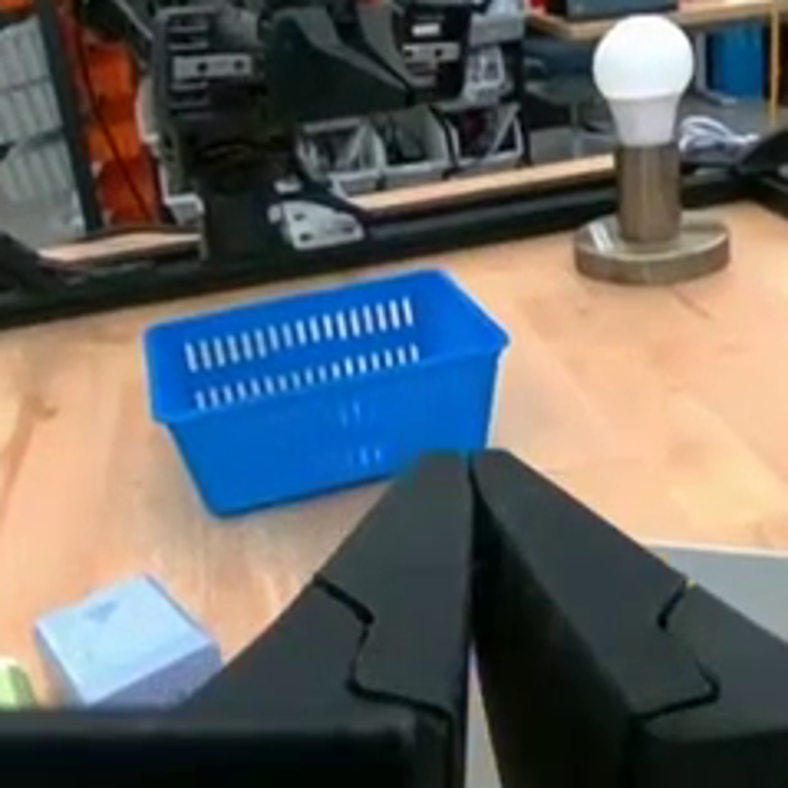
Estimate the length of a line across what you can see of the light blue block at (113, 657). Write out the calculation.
Actual size ~ 4.5 cm
Opposite edges: (58, 682), (193, 622)
Size in pixels = sqrt((193 - 58)**2 + (682 - 622)**2) = 148 px
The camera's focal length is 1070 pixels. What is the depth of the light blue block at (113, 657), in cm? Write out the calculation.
Distance = focal length * actual size / size in pixels = 1070 * 4.5 / 148 = 32.5 cm
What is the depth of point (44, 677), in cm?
37.6
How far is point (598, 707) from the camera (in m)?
0.063
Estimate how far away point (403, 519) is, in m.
0.086
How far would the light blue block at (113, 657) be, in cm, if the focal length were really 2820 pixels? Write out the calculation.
Distance = focal length * actual size / size in pixels = 2820 * 4.5 / 148 = 85.7 cm
